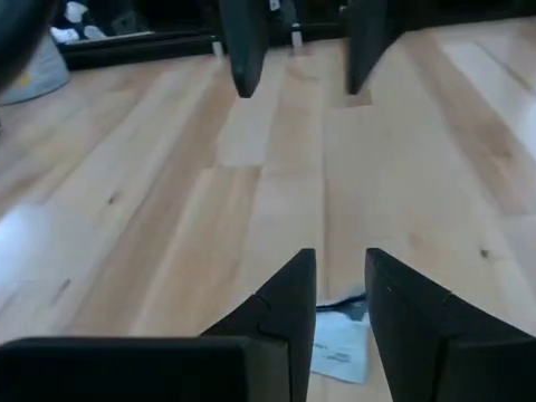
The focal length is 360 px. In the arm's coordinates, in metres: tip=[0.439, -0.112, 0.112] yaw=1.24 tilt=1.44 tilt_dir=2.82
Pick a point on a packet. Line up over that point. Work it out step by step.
Packet: pixel (340, 342)
Where the gripper would land: (348, 380)
Gap right in the image: about -0.002 m
Gap up in the image: about 0.015 m
Image right, in the arm's axes = (cos(yaw), sin(yaw)) = (cos(1.24), sin(1.24)) = (0.325, 0.946)
Image up, in the arm's axes = (-sin(yaw), cos(yaw)) = (-0.946, 0.325)
Move = gap right * image right + gap up * image up = -0.002 * (0.325, 0.946) + 0.015 * (-0.946, 0.325) = (-0.015, 0.003) m
New position = tip + move = (0.439, -0.112) + (-0.015, 0.003) = (0.424, -0.109) m
Length of the move = sqrt((-0.015)^2 + 0.003^2) = 0.015 m
Lined up already (within 0.02 m)? 0.015 < 0.02, so yes
